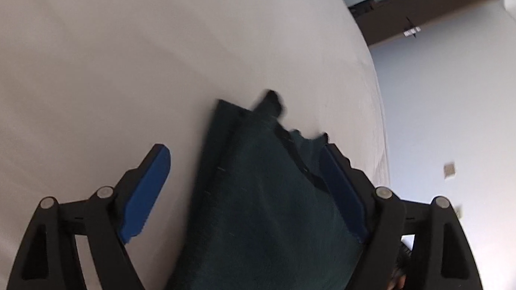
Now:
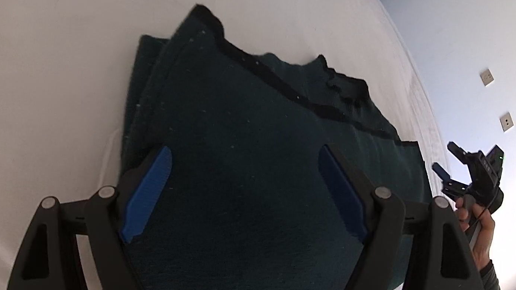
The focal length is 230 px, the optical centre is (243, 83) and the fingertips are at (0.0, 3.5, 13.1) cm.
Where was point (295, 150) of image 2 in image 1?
[298, 212]
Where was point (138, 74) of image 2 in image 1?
[212, 136]
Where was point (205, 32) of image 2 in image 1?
[272, 115]
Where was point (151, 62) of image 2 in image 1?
[230, 131]
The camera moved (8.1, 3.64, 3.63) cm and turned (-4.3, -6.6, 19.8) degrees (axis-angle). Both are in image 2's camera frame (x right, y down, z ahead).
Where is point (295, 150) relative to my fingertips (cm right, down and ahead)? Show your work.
Match in image 1: (298, 212)
Lens distortion: too large to triangulate
Depth ≈ 16.8 cm
Right of the camera ≈ 4.0 cm
Down from the camera ≈ 5.1 cm
From the fingertips = (right, down, depth) - fingertips = (4.0, 5.1, 16.8) - (0.0, 3.5, 13.1) = (4.0, 1.6, 3.7) cm
Between the fingers? no
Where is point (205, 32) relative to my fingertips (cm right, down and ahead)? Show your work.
Match in image 1: (272, 115)
Lens distortion: small
Corrected for the turn = (272, 115) rotated by (4.3, 6.6, -19.8) degrees = (305, 82)
Disparity in x = 305 - 205 = 100 px
Pixels from centre = 305 - 243 = 62 px
Depth = (focal length × move right - pixels from centre × move ahead) / disparity = (230 × 8.1 - 62 × 3.63) / 100 = (1863 - 225.06) / 100 = 1637.94 / 100 = 16.4 cm
Right of the camera ≈ -2.8 cm
Down from the camera ≈ -3.8 cm
From the fingertips = (right, down, depth) - fingertips = (-2.8, -3.8, 16.4) - (0.0, 3.5, 13.1) = (-2.8, -7.3, 3.3) cm
Between the fingers? no
